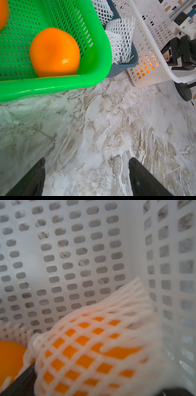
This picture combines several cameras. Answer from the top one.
Q: Looking through the wrist camera, do I go up or down to face the green basket seen at <33, 88> head-on?
[A] down [B] up
A: B
Q: Say whether the arm needs to shift left or right to align with the green basket seen at <33, 88>.
[A] right [B] left
A: B
